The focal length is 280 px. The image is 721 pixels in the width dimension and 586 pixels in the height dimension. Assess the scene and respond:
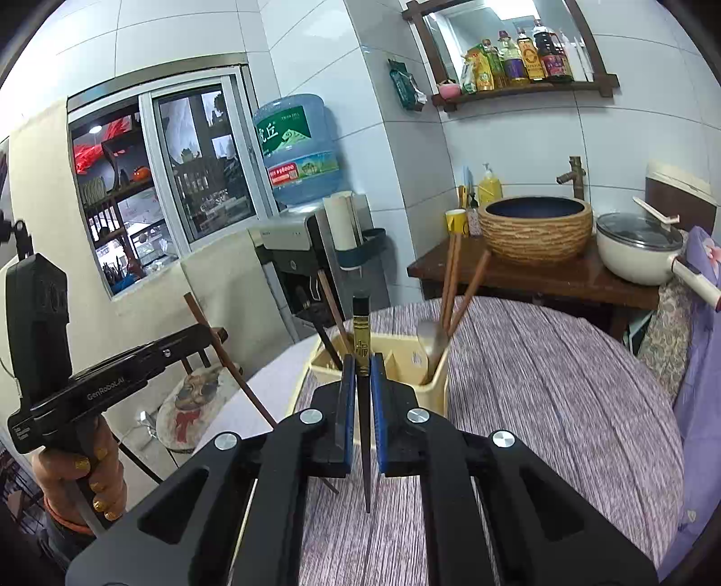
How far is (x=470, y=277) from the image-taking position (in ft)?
2.45

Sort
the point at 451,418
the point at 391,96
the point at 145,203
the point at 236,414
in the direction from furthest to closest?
the point at 145,203
the point at 391,96
the point at 236,414
the point at 451,418

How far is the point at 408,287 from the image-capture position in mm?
1037

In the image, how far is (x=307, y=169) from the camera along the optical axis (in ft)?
2.69

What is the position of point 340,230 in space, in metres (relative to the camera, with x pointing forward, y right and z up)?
(0.809, -0.061, 0.180)

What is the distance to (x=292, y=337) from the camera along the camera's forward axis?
1202 millimetres

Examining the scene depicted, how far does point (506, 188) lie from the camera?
37.21 inches

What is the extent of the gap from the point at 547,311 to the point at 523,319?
0.206ft

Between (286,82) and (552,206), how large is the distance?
3.819 feet

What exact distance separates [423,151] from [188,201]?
0.91m

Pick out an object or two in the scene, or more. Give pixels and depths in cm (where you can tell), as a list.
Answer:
- metal spoon (430,338): 25.7 cm
- black chopstick (362,432)

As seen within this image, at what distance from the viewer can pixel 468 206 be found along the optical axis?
3.411ft

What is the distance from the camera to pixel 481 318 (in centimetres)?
53.8

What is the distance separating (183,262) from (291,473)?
1006mm

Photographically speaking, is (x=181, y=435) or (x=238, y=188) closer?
(x=181, y=435)

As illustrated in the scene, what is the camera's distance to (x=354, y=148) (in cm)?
88.3

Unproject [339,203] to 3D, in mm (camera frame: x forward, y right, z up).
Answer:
(770, -63, 251)

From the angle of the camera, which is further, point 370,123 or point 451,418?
point 370,123
